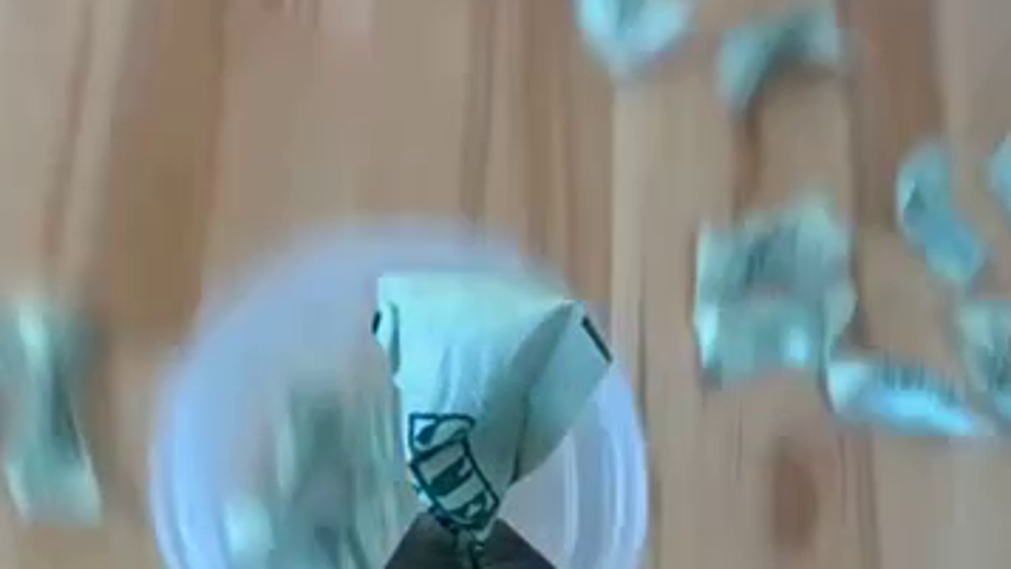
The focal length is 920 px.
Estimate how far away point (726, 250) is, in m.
0.312
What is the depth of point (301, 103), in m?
0.299
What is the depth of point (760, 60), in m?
0.333
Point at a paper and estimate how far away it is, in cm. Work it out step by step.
Pixel: (938, 230)
Edge pixels: (909, 155), (962, 284)
Size in the image = sqrt((962 - 909)^2 + (284 - 155)^2) = 139 px
Physical size: about 5.1 cm
Distance = focal length * physical size / size in the image = 920 * 5.1 / 139 = 33.8 cm
